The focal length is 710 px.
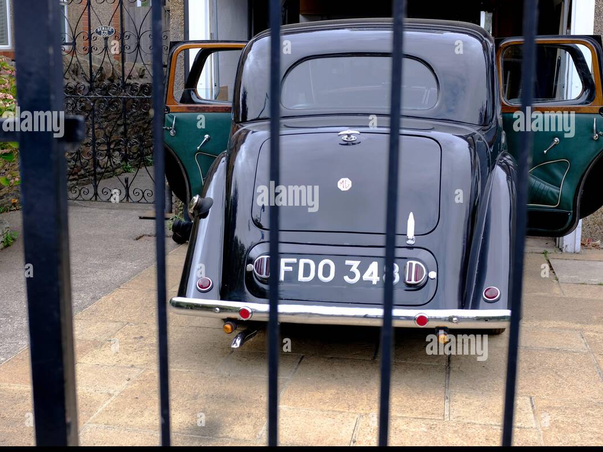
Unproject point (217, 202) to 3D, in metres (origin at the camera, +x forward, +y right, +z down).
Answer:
(4.12, -0.49, -0.14)

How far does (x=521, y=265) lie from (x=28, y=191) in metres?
0.99

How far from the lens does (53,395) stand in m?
1.46

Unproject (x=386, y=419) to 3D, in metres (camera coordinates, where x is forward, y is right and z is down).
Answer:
(1.49, 0.18, 0.41)

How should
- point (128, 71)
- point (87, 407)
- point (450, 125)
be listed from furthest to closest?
1. point (128, 71)
2. point (450, 125)
3. point (87, 407)

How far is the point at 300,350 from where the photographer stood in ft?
14.5

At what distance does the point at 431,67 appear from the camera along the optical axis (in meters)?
4.49

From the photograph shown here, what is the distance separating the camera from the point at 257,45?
483cm

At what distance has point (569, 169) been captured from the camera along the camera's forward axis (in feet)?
17.2

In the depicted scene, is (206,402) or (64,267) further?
(206,402)

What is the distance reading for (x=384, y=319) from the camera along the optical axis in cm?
146

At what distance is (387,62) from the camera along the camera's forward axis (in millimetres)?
4555

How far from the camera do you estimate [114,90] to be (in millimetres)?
10316

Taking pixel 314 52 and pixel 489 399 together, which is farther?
pixel 314 52

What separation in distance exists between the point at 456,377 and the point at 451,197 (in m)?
1.03

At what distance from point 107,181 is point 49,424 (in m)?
9.19

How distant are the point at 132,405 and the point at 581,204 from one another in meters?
3.91

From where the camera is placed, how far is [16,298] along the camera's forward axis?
209 inches

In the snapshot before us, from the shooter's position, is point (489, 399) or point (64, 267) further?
point (489, 399)

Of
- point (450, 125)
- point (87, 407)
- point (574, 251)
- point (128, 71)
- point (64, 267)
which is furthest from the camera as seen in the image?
point (128, 71)

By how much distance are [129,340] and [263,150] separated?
1.51 meters

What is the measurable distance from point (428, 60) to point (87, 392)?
284 cm

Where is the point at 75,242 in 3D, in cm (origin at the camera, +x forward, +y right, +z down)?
(701, -225, 17)
